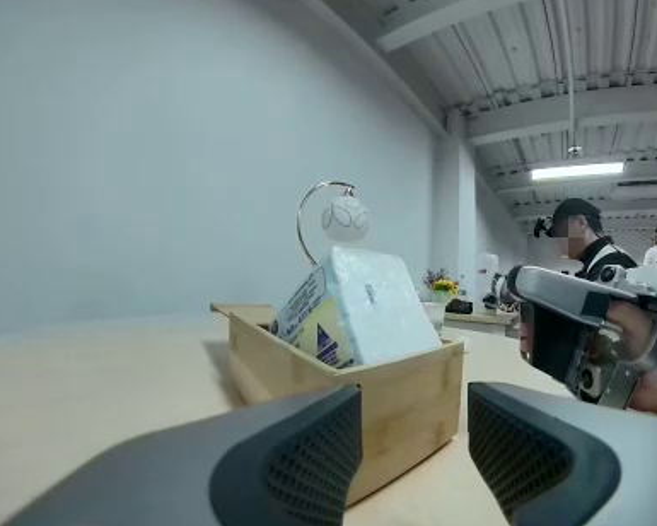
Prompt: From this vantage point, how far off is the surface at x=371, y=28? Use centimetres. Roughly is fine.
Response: I'd say 154cm.

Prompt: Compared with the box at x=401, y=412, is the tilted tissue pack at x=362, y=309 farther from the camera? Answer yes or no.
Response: Yes

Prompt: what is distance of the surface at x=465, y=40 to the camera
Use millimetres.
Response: The camera is 1496mm from the surface at x=465, y=40.

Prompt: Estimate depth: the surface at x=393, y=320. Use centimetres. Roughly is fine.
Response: The depth is 22cm.

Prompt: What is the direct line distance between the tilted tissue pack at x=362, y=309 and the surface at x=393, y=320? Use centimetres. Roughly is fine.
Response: It's about 3cm.

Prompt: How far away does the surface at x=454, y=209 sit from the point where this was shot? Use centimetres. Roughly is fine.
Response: 219cm.

